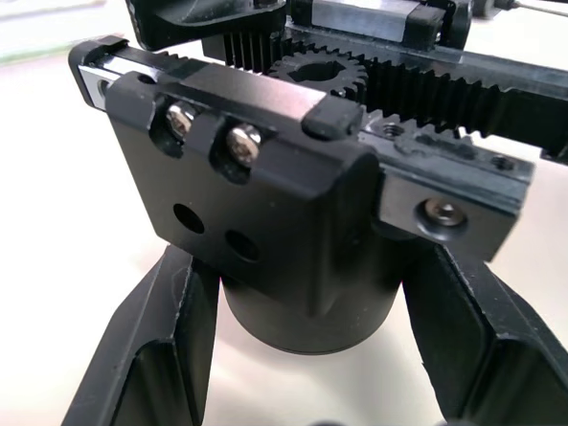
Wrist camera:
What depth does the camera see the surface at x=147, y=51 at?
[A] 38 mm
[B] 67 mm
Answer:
[B]
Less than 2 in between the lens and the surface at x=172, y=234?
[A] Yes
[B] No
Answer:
[B]
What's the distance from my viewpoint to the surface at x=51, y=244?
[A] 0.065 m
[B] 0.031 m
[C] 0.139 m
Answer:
[C]
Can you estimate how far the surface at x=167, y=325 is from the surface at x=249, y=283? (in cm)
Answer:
1.5 cm
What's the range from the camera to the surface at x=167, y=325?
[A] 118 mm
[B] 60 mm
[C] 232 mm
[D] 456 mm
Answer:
[B]
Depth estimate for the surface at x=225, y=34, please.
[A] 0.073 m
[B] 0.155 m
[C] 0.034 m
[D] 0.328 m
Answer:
[A]
